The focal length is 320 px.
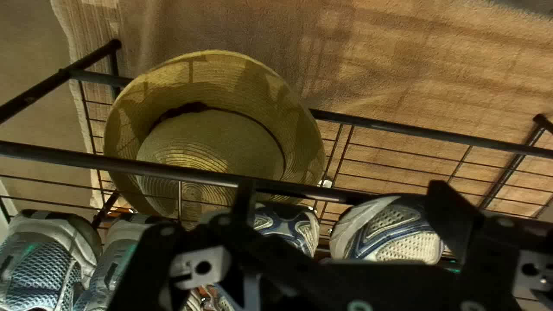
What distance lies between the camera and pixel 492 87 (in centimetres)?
57.0

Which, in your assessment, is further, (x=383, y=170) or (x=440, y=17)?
(x=383, y=170)

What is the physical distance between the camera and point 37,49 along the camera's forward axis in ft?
4.418

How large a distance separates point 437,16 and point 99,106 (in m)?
0.623

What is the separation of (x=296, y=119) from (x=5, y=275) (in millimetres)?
353

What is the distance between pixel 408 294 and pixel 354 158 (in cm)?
59.7

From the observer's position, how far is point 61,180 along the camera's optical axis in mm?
1758

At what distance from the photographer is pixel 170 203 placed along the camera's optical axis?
1.327 ft

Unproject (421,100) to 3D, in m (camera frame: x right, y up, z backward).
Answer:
(0.265, 0.104, -0.590)

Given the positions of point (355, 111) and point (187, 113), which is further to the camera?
point (355, 111)

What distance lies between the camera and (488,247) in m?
0.093

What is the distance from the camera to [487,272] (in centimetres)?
8.3

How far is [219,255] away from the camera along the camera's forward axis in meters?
0.113

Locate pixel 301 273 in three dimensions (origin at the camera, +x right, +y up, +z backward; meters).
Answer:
(0.006, -0.030, -0.082)

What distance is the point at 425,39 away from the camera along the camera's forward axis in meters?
0.527

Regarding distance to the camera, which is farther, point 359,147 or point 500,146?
point 359,147

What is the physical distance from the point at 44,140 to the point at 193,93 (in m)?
1.591

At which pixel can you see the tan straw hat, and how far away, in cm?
(224, 138), 38.7 cm
